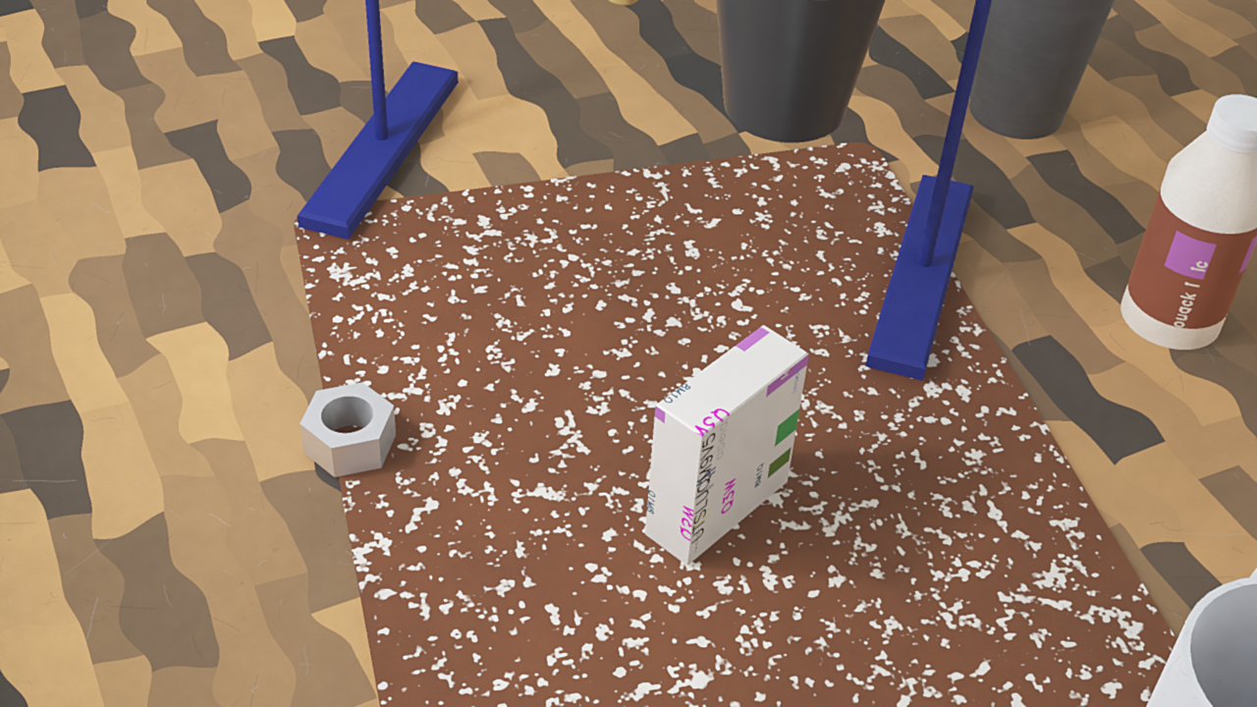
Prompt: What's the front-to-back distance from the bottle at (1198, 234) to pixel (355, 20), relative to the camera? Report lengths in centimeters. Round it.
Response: Approx. 24 cm.

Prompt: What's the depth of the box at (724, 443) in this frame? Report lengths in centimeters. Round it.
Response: Approx. 70 cm.

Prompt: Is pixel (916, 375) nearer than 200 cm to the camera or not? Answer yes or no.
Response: Yes.

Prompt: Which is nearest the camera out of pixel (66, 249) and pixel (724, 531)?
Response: Pixel (724, 531).

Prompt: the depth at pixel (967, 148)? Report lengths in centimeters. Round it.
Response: Approx. 98 cm.

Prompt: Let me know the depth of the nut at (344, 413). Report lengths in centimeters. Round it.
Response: Approx. 79 cm.

